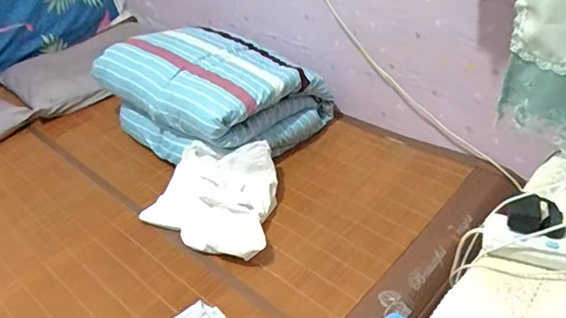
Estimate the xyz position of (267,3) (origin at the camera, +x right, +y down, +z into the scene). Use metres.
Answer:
(-0.055, -0.568, 1.727)

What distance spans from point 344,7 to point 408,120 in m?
0.411

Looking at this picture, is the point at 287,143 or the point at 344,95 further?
the point at 344,95

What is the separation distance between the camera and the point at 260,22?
1801mm

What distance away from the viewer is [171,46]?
1.486 m

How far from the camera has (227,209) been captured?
1196 millimetres

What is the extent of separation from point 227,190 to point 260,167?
0.108m

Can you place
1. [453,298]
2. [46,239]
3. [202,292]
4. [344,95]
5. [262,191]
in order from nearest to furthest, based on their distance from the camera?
1. [453,298]
2. [202,292]
3. [262,191]
4. [46,239]
5. [344,95]

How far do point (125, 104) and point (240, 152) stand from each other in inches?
20.41

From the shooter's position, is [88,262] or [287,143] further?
[287,143]

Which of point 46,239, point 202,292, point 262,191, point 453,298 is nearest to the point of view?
point 453,298

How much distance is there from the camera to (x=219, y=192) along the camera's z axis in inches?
50.25

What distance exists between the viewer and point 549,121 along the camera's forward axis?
0.861 metres

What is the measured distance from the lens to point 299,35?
1708 mm

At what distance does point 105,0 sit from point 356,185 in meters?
1.523

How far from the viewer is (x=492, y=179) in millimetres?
1271

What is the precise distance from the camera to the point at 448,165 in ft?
4.585

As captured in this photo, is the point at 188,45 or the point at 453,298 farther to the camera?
the point at 188,45

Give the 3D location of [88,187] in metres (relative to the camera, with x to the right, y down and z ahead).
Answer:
(-0.650, 0.097, 1.581)

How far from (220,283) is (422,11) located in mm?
908

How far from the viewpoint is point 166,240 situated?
1254mm

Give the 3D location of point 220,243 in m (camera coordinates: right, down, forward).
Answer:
(-0.157, 0.212, 1.190)

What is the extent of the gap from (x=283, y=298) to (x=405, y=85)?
0.754 metres
